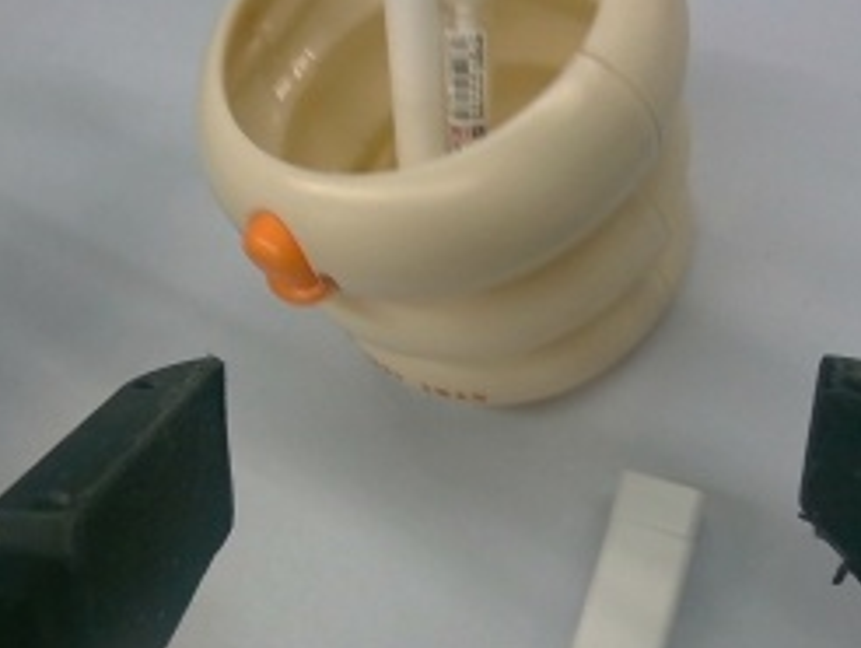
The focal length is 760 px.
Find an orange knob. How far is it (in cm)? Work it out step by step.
Position in the image: (271, 243)
Endpoints: (248, 219), (316, 304)
Apparent size = sqrt((316 - 248)**2 + (304 - 219)**2) = 109 px
Actual size ~ 2.0 cm
Distance from the camera = focal length * actual size / apparent size = 760 * 2.0 / 109 = 13.9 cm
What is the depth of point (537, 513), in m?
0.199
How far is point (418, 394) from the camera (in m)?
0.223
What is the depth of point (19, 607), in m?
0.065
